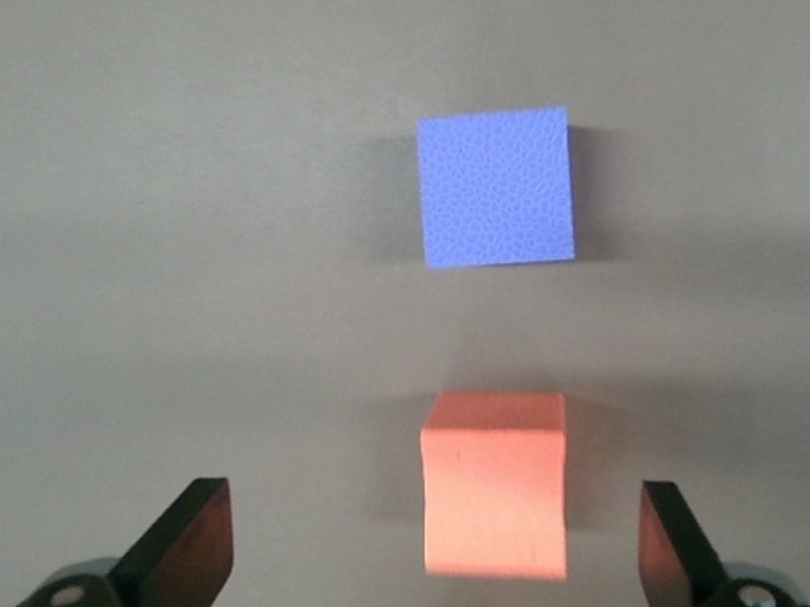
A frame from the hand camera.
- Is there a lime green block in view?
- Nope
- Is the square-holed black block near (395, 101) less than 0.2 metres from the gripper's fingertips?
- I'd need a view that shows the square-holed black block, and this one doesn't.
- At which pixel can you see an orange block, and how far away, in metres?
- (495, 486), 0.290 metres
